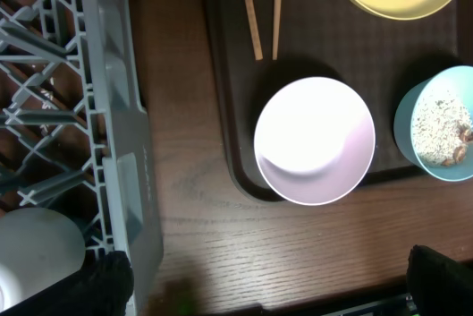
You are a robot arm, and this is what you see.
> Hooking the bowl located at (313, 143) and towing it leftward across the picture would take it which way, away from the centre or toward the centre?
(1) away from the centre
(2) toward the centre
2
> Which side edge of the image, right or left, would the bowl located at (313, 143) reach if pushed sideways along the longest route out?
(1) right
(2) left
2
